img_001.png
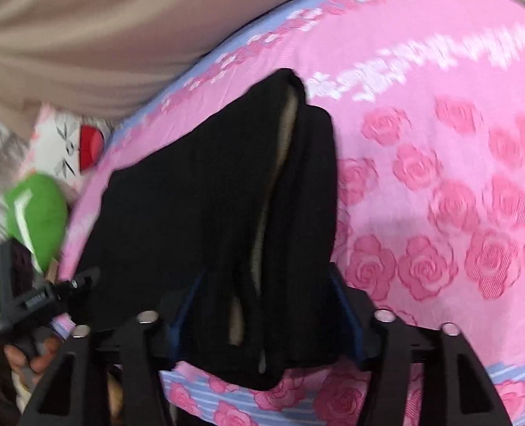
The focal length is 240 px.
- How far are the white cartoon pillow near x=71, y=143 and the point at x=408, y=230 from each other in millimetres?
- 960 mm
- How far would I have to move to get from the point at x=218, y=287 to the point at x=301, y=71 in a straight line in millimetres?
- 241 mm
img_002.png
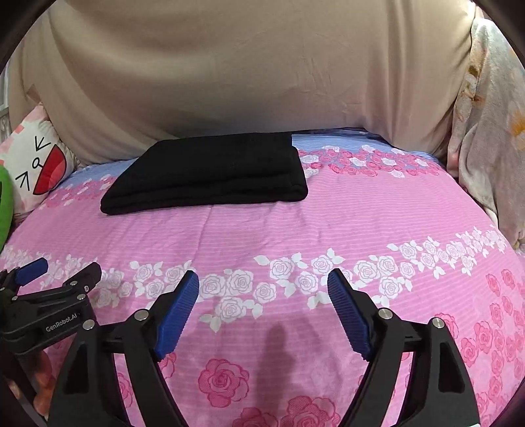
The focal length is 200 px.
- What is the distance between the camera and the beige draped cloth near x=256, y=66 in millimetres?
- 300 mm
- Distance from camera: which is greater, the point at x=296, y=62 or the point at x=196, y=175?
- the point at x=296, y=62
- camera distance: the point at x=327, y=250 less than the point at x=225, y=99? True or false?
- true
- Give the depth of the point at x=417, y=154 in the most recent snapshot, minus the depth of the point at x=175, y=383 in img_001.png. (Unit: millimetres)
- 276 mm
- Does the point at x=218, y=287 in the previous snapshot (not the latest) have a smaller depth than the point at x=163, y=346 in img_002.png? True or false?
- false
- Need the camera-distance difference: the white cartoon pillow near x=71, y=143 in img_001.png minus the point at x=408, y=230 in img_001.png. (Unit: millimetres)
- 530 mm
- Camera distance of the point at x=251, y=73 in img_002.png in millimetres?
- 311 mm
